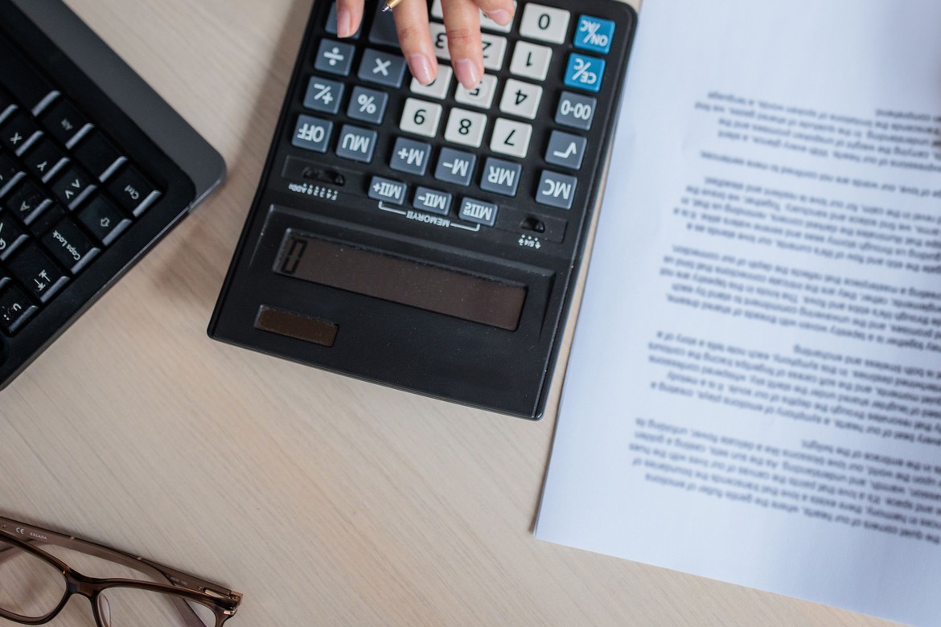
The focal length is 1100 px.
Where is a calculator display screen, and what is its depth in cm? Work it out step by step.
Location: (401, 280)
Opposite edges: (281, 252), (519, 310)
Size in the image = √((519 − 281)² + (310 − 252)²) = 245 px
Actual size ≈ 11.2 cm
Distance = focal length × actual size / size in the image = 1100 × 11.2 / 245 = 50.3 cm
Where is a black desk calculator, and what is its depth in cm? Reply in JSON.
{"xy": [433, 201], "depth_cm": 50.6}
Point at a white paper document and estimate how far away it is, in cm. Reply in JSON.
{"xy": [827, 285], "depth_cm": 49.2}
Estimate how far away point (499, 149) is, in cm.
50.6
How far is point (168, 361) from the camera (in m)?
0.524
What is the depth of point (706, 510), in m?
0.482
